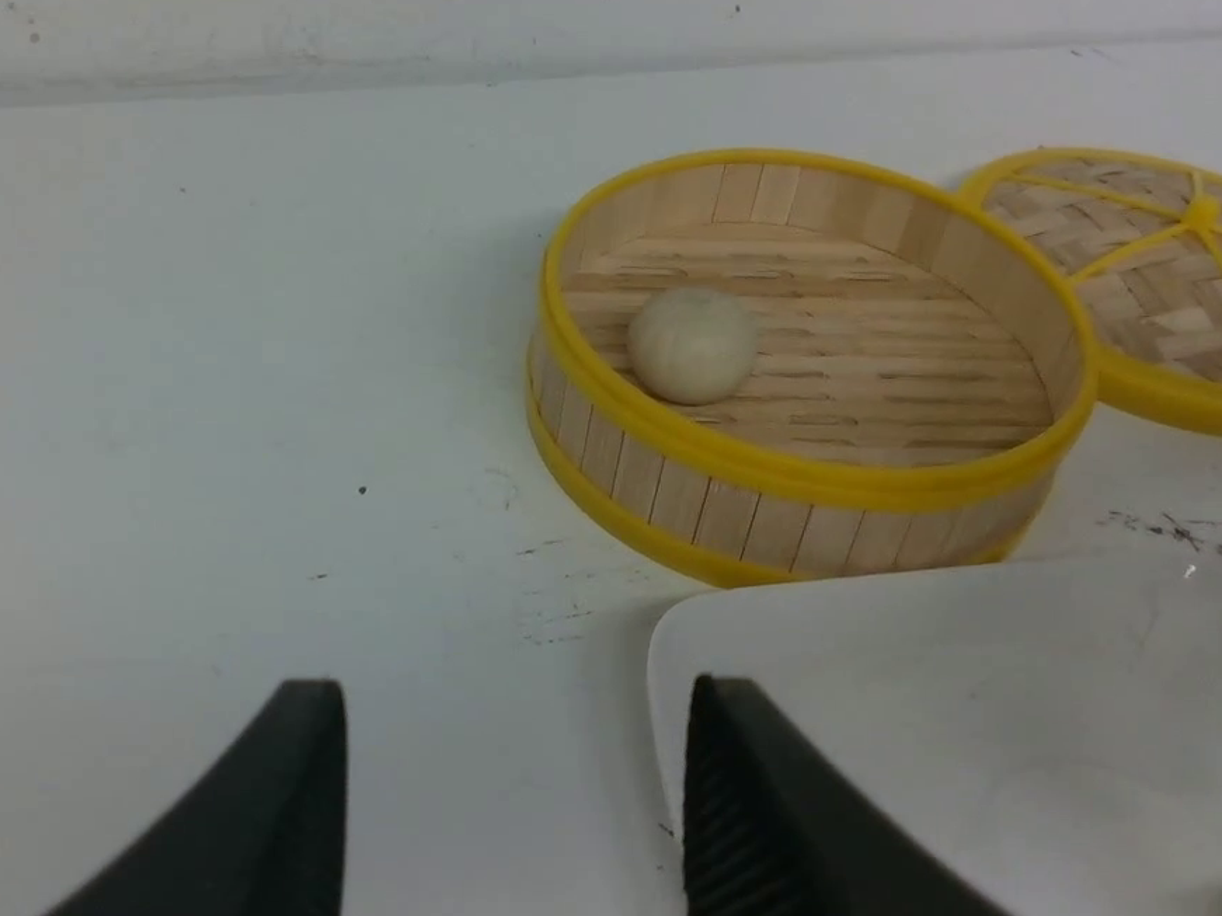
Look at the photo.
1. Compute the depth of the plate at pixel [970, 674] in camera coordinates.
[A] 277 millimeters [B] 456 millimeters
B
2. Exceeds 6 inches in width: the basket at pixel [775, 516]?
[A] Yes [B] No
A
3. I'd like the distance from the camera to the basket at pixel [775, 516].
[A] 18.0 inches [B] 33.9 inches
A
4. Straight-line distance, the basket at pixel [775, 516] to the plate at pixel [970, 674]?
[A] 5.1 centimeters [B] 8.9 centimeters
B
